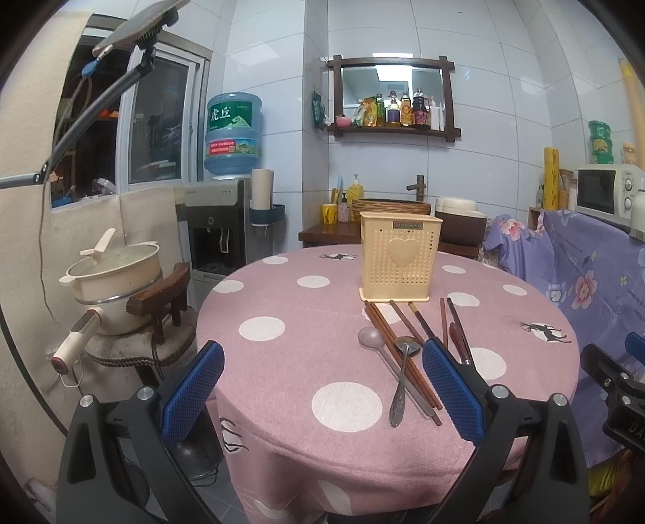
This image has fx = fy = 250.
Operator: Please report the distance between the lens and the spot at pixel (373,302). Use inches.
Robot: 16.9
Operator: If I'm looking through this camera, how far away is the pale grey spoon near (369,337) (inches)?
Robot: 12.4
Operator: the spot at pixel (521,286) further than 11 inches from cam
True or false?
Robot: True.
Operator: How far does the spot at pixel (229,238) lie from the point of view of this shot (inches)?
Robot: 38.8
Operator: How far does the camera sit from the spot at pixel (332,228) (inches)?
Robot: 46.2
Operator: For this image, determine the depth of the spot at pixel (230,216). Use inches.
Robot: 36.7
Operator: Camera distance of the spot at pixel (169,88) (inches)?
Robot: 30.9
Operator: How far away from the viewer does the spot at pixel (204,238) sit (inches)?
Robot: 41.0
